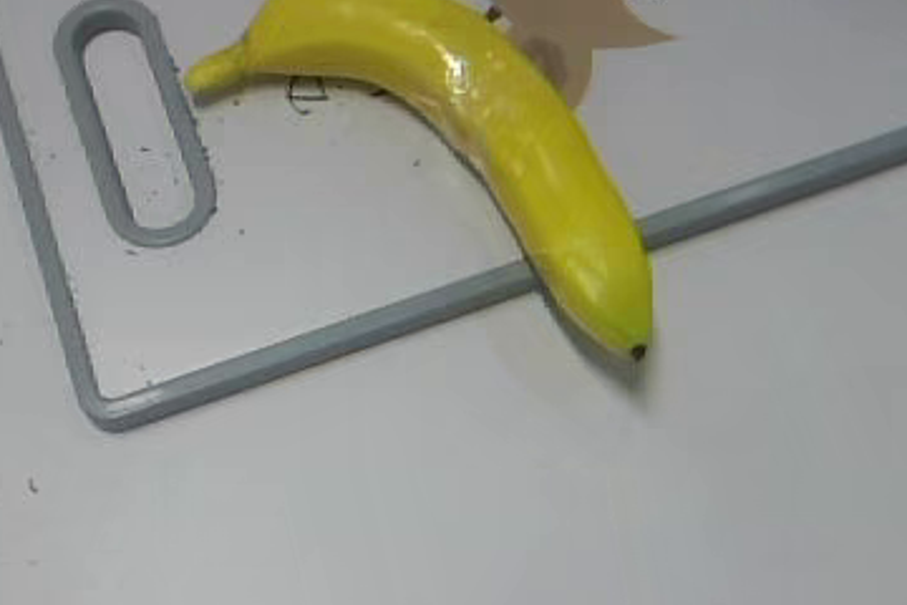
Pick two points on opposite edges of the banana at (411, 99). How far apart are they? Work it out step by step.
Actual size: about 15.8 cm
Endpoints: (264, 9), (642, 241)
Apparent size = sqrt((642 - 264)^2 + (241 - 9)^2) = 444 px
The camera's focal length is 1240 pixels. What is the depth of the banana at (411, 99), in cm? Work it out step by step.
Depth = focal length * actual size / apparent size = 1240 * 15.8 / 444 = 44.1 cm
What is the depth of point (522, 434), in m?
0.408
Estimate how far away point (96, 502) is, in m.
0.411
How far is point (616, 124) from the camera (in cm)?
44.1
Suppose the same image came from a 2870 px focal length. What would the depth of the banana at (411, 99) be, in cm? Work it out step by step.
Depth = focal length * actual size / apparent size = 2870 * 15.8 / 444 = 102.1 cm
